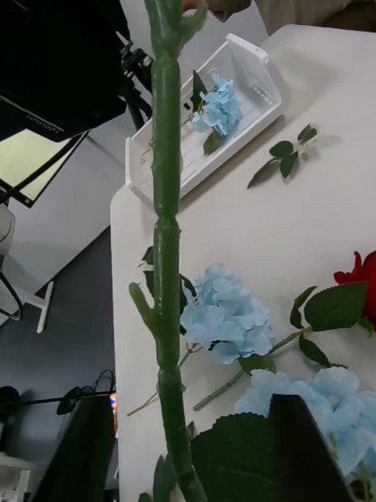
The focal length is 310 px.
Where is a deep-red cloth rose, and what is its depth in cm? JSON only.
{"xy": [362, 272], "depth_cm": 29.4}
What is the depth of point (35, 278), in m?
3.09
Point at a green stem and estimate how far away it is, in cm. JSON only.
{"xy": [291, 337], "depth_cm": 35.9}
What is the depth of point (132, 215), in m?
0.87
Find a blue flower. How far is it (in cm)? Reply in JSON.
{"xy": [221, 108], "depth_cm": 65.3}
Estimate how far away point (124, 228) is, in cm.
85.7
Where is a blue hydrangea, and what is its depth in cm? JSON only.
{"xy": [223, 316], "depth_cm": 34.5}
